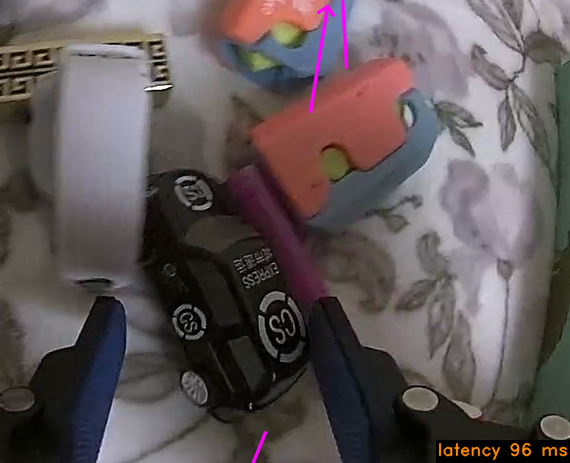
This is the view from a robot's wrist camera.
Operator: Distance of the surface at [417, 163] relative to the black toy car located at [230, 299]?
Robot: 86 mm
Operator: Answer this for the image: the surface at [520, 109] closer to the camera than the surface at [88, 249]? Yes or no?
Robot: no
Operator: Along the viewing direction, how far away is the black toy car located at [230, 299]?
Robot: 118 mm
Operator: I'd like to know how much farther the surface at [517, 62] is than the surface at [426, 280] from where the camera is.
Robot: 45 mm
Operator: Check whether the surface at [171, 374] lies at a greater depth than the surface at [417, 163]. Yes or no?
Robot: no
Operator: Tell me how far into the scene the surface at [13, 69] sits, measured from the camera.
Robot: 119 mm
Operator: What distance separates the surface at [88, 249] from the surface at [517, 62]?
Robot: 226 mm
